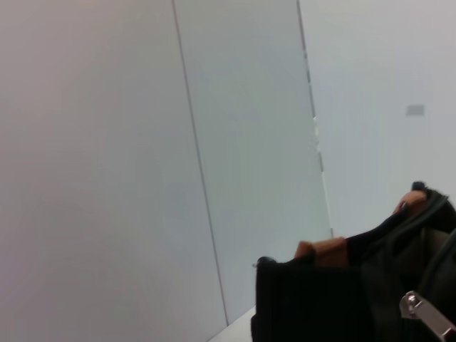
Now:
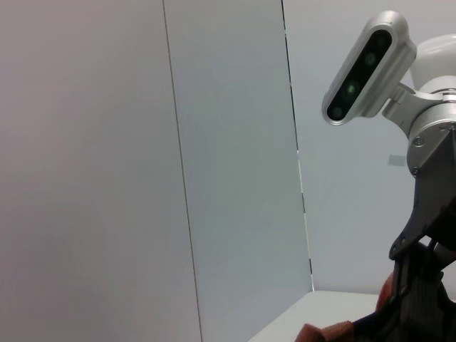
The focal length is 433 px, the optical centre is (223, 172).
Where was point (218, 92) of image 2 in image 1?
[225, 50]
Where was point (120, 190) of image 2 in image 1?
[131, 148]
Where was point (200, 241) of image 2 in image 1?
[215, 198]
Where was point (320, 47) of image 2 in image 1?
out of view
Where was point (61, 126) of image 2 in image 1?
[68, 85]
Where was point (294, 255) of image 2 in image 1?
[313, 212]
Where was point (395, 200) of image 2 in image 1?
[414, 151]
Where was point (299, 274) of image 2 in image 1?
[319, 231]
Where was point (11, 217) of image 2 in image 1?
[26, 173]
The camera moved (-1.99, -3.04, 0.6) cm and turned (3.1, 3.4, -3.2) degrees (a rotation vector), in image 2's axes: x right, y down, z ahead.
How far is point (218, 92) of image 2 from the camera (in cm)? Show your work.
Match in image 1: (225, 50)
Lens distortion: small
With the camera's turn undone = (225, 50) rotated by (-3.1, -3.4, 3.2) degrees = (206, 74)
Shift in y = 74 - 92 = -18 px
Pixels from centre = 74 - 172 = -98 px
Depth = (focal length * move down - pixels from centre * move ahead) / shift = (433 * (-3.04) - (-98) * 0.6) / (-18) = (-1316.32 - (-58.8)) / (-18) = -1257.52 / (-18) = 69.9 cm
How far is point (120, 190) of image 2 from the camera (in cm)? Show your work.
Match in image 1: (131, 148)
Lens distortion: small
With the camera's turn undone = (131, 148) rotated by (-3.1, -3.4, 3.2) degrees = (105, 165)
Shift in y = 165 - 190 = -25 px
Pixels from centre = 165 - 172 = -7 px
Depth = (focal length * move down - pixels from centre * move ahead) / shift = (433 * (-3.04) - (-7) * 0.6) / (-25) = (-1316.32 - (-4.2)) / (-25) = -1312.12 / (-25) = 52.5 cm
